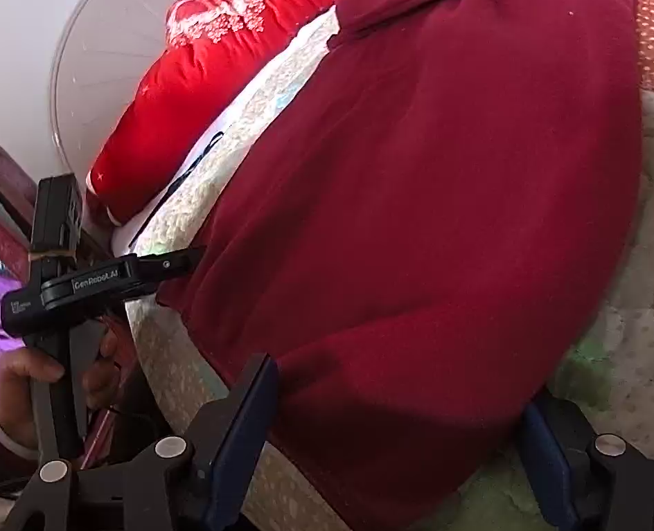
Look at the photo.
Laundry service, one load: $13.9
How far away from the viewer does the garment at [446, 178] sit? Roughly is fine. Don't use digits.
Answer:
sixteen centimetres
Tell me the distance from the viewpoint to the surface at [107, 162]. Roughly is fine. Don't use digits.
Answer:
seventy-three centimetres
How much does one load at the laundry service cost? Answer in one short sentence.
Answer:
One load costs $13.9.
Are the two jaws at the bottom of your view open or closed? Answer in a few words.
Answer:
They are open.
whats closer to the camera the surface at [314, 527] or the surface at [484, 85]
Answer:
the surface at [314, 527]
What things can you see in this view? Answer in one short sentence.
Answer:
I can see a dark red cloth, a bright red cushion-like item, a pale patterned cover, a person's hand and black gripper parts.
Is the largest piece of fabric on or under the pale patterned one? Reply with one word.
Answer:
On
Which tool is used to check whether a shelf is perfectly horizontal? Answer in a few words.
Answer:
A spirit level
